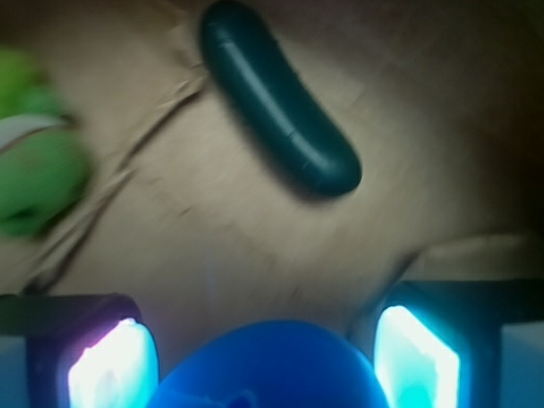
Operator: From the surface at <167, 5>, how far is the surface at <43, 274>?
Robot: 10.6 cm
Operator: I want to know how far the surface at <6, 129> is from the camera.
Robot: 8.8 cm
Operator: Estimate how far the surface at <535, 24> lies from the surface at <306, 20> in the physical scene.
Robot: 6.7 cm
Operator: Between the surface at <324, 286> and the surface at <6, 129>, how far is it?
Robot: 11.5 cm
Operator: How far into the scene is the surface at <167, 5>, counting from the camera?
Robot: 11.5 cm
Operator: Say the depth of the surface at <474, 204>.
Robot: 13.1 cm
